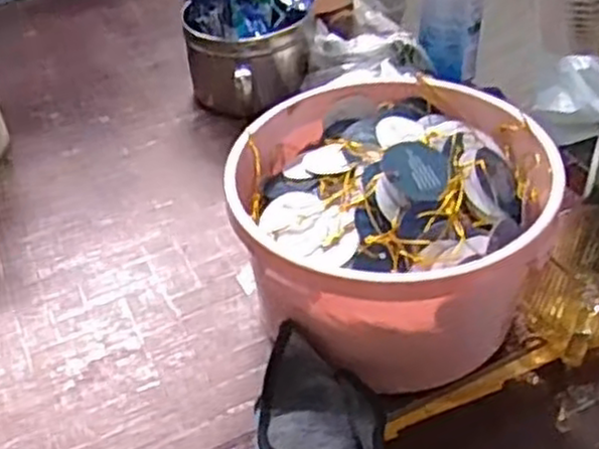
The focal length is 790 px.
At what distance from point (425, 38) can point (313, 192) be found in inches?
13.96

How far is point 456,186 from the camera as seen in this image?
0.523 m

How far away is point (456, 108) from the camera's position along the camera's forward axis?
0.606 meters

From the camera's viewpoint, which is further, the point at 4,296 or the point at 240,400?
the point at 4,296

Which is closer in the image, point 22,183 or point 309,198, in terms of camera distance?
point 309,198

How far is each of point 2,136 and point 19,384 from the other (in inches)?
12.59

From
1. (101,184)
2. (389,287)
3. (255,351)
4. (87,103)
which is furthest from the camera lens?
(87,103)

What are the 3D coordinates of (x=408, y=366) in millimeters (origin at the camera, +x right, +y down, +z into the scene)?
(72, 94, 526)

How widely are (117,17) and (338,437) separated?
29.52 inches

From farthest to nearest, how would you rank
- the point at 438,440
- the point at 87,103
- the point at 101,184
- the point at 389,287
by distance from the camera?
1. the point at 87,103
2. the point at 101,184
3. the point at 438,440
4. the point at 389,287

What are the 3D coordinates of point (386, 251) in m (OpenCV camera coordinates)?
(0.055, 0.017, 0.511)

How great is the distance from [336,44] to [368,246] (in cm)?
36.7

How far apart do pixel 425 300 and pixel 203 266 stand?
25.3 cm

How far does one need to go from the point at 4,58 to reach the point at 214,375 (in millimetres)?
572

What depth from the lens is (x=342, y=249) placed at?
0.522 metres

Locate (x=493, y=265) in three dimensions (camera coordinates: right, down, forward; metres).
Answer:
(0.114, 0.024, 0.469)

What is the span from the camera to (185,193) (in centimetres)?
76.0

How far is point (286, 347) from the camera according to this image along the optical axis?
0.519 metres

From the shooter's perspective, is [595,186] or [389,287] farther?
[595,186]

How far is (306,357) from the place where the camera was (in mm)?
518

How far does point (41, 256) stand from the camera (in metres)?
0.700

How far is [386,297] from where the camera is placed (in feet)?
1.600

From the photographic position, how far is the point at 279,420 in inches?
20.02
